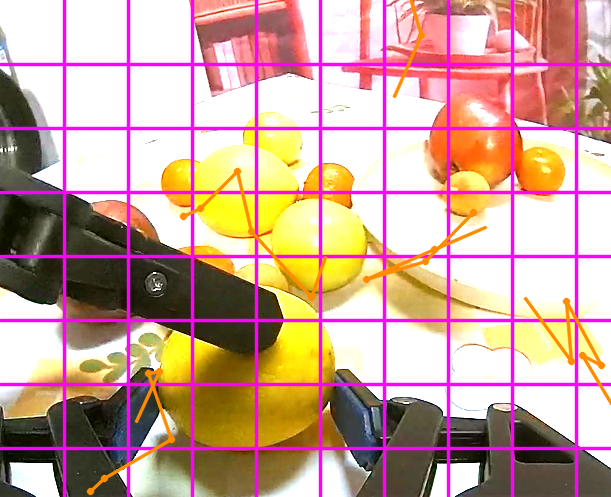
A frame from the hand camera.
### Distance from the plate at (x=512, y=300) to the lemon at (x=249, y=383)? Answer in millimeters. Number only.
117

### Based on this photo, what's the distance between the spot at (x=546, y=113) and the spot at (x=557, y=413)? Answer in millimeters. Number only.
960

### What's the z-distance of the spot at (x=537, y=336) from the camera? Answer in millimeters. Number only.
188

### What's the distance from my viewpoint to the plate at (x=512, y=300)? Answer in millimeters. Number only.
176

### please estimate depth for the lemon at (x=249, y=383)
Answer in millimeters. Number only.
120

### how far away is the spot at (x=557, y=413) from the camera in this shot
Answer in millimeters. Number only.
152

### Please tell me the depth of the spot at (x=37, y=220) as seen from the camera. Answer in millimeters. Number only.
70

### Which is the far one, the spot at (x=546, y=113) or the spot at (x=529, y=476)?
spot at (x=546, y=113)

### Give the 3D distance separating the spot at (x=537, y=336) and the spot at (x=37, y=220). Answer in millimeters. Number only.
198

